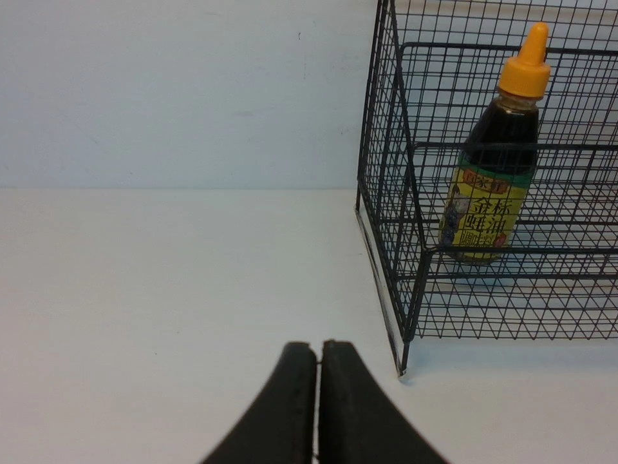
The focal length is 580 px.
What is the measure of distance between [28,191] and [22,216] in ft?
0.168

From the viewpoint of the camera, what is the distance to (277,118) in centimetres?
59.5

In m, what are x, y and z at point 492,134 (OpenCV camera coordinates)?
(0.131, -0.069, 0.416)

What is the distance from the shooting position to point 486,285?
1.704 feet

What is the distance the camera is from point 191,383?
0.411 meters

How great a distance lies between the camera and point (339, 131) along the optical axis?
1.996 ft

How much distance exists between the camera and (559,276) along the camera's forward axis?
45.7cm

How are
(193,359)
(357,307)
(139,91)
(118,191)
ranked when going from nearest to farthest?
(193,359) < (357,307) < (139,91) < (118,191)

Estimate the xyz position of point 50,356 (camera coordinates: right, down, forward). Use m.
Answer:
(-0.189, 0.091, 0.426)

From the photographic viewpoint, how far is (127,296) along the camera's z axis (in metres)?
0.484

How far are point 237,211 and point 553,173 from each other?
354 millimetres

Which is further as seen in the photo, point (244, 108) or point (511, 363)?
point (244, 108)

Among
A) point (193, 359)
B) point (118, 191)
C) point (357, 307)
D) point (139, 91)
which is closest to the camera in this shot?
point (193, 359)

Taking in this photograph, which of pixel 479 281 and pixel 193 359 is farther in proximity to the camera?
pixel 479 281

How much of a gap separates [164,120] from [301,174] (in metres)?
0.153

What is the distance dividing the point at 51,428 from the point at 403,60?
0.428 metres

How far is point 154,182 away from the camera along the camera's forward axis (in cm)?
62.8

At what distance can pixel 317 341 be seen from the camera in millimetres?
452

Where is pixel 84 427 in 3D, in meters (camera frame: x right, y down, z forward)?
(-0.145, 0.127, 0.377)

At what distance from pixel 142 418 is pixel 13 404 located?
0.285 feet

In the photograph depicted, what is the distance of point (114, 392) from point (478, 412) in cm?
25.2

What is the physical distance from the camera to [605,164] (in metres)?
0.639

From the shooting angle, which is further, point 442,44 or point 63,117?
point 63,117
